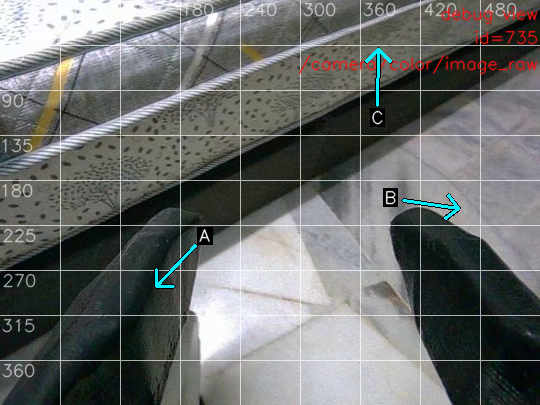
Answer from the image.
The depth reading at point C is 499 mm.
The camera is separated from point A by 65 mm.
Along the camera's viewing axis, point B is 773 mm out.
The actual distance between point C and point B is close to 450 mm.
